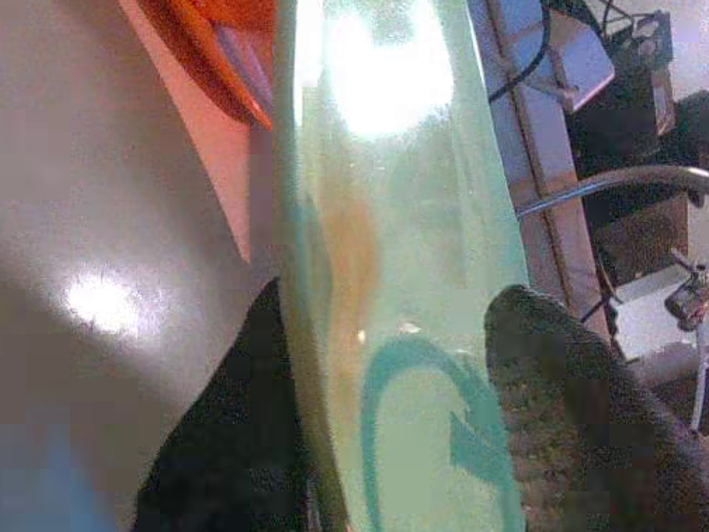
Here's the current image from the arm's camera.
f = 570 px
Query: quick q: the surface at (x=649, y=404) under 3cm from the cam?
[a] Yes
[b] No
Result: b
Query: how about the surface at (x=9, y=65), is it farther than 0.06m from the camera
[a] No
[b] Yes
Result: b
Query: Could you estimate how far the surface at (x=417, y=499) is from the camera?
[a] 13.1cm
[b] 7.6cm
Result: a
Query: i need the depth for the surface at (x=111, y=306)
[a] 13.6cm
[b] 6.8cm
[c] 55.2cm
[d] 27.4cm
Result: a
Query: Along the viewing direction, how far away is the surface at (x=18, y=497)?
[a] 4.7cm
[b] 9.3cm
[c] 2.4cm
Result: b
